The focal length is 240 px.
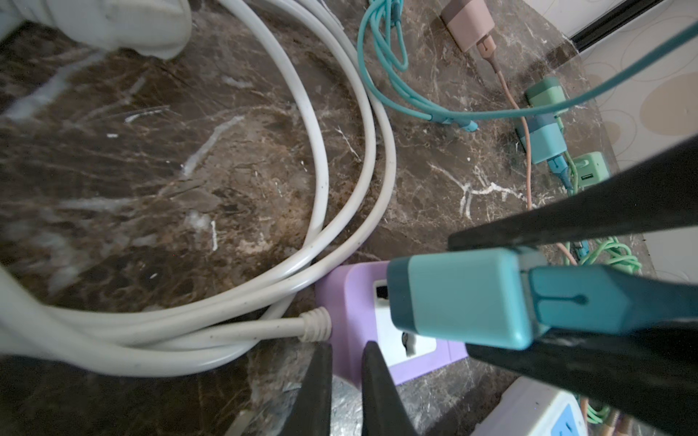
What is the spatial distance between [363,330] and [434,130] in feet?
0.552

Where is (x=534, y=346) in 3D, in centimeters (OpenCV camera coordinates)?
(5.1, 3.2, 6.6)

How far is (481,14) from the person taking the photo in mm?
244

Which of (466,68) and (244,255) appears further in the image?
(466,68)

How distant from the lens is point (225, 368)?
100 mm

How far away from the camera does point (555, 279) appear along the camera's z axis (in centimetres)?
6.3

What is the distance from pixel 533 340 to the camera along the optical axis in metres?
0.067

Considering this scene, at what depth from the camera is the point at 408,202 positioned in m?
0.173

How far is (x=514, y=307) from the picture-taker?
6.4 cm

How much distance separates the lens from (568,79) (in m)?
0.441

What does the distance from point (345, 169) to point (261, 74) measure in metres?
0.068

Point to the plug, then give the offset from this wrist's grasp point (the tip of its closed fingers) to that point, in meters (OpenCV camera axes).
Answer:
(461, 298), offset (0.035, -0.028, -0.021)

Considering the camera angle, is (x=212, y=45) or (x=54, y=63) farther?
(x=212, y=45)

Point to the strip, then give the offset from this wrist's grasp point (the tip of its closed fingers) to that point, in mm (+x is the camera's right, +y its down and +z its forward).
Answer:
(347, 294), offset (2, -21, 6)

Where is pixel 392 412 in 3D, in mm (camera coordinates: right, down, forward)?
(12, 46, 62)

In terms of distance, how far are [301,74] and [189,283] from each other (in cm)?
12.5

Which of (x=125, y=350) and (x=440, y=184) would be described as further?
(x=440, y=184)

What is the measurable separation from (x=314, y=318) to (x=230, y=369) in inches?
1.53

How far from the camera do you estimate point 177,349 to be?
0.278ft
